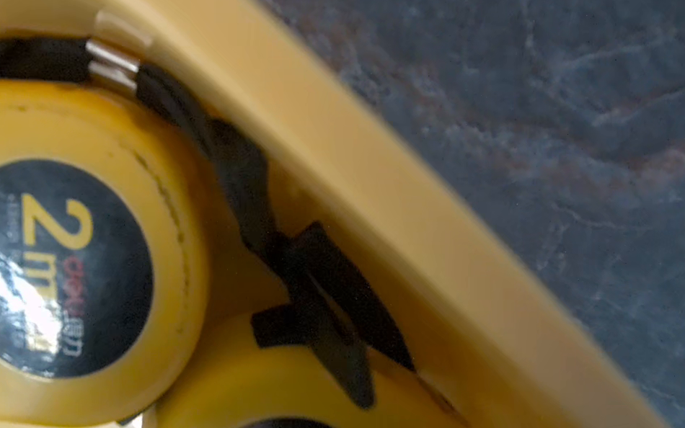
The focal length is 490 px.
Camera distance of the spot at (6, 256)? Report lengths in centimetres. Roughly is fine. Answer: 6
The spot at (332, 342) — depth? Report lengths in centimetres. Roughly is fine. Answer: 9
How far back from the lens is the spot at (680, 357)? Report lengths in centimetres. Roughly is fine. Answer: 14
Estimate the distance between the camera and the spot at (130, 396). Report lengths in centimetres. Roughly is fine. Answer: 8
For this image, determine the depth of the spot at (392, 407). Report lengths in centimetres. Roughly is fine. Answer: 9
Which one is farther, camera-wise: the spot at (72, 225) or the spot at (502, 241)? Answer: spot at (502, 241)
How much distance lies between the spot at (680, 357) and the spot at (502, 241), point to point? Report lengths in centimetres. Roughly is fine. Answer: 5
